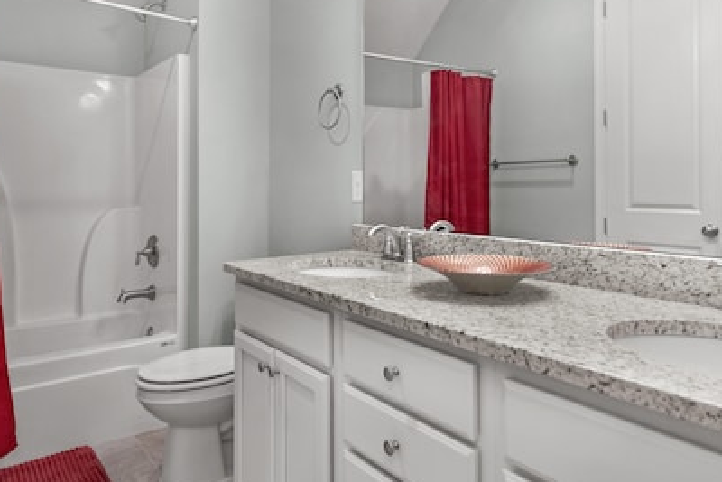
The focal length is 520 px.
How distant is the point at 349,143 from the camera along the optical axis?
2160 mm

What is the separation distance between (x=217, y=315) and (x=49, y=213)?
125 centimetres

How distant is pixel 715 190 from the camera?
1.13 metres

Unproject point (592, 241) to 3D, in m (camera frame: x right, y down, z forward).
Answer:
(0.59, -0.01, 1.36)

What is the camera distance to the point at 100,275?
3.09m

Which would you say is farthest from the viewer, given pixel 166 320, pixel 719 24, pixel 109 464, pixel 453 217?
pixel 166 320

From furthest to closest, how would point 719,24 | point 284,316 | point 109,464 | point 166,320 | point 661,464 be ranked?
point 166,320
point 109,464
point 284,316
point 719,24
point 661,464

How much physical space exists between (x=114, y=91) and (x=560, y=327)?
300 centimetres

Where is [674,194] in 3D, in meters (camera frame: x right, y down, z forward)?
(0.72, -0.11, 1.21)

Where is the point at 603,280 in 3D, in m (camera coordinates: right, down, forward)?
(0.60, 0.09, 1.33)

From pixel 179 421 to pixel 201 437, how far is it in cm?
12

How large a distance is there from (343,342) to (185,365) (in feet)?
3.49

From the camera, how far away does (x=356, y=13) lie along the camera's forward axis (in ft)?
6.76

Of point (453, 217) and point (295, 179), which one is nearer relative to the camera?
point (453, 217)

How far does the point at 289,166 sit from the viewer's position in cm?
251

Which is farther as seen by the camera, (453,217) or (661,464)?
(453,217)

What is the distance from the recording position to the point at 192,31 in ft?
7.96

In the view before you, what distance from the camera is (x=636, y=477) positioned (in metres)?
0.75

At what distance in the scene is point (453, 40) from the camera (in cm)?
164

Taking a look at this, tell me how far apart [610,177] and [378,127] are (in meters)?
0.96

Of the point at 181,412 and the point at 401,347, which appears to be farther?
the point at 181,412

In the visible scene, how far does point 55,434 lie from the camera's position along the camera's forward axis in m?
2.25

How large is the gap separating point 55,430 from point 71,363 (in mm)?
265
